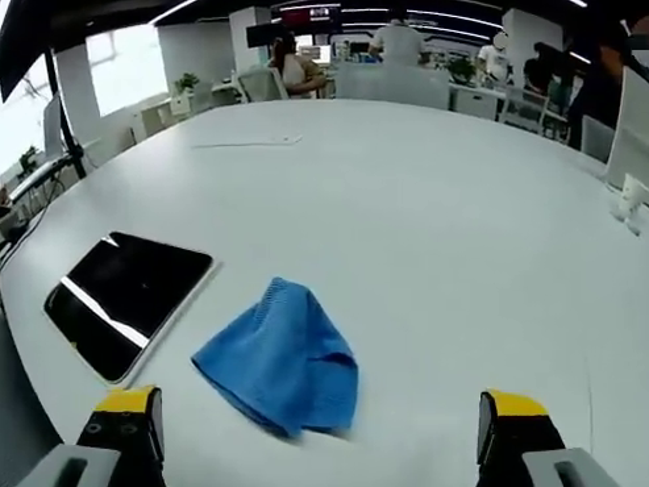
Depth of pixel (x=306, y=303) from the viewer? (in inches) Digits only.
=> 7.2
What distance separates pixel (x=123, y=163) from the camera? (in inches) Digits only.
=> 25.7
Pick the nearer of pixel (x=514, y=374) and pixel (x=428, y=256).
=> pixel (x=514, y=374)
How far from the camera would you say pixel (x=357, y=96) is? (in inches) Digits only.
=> 43.1
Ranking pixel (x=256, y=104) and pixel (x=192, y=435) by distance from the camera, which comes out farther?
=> pixel (x=256, y=104)
